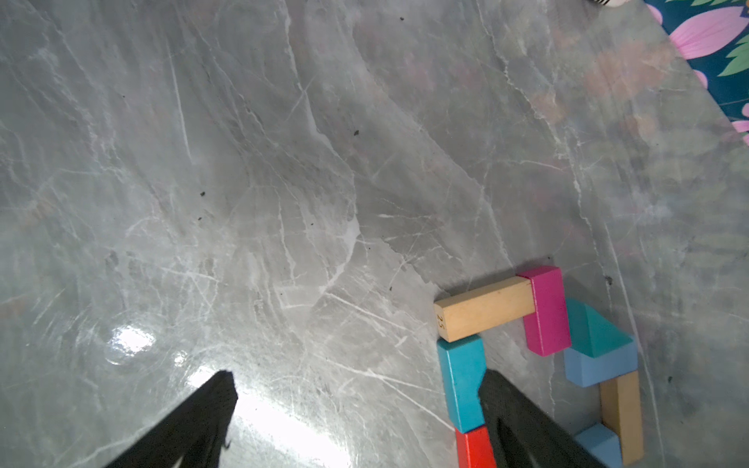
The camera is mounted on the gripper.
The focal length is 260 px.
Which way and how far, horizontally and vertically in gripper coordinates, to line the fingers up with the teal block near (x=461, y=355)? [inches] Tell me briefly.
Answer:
The gripper should go 3 inches right and 3 inches down.
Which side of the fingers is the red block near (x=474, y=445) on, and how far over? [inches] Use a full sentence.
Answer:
The horizontal offset in the image from the tool tip to the red block near (x=474, y=445) is 3 inches right.
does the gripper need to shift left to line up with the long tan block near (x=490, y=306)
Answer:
No
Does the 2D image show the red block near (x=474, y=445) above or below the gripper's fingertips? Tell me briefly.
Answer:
In the 2D image, the red block near (x=474, y=445) is below the gripper's fingertips.
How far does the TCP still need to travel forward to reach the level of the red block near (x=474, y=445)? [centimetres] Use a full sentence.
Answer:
For the fingertips to be even with the red block near (x=474, y=445), the arm must advance 4 centimetres.
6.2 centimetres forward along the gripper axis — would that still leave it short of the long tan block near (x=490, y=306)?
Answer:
Yes
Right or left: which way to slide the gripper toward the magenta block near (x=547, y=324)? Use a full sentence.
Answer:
With respect to the fingers, the magenta block near (x=547, y=324) is located on the right.
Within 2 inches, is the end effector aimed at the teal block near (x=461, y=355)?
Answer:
No
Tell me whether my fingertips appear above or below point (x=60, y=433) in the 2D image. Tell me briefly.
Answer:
In the 2D image, the fingertips are above point (x=60, y=433).
